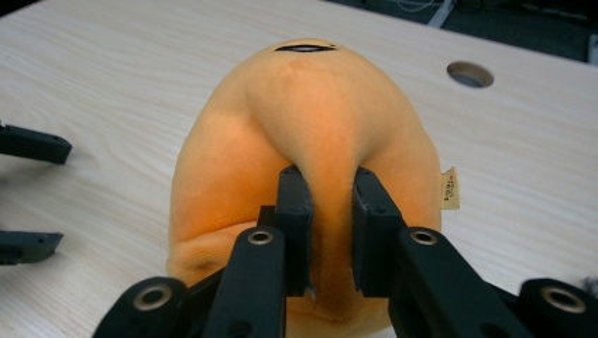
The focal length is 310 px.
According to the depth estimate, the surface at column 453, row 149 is 26.5 centimetres from the camera.
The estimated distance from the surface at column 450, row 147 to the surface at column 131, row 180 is 26.6 centimetres.
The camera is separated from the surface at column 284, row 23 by 39.5 centimetres.
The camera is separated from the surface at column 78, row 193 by 23.0 centimetres.
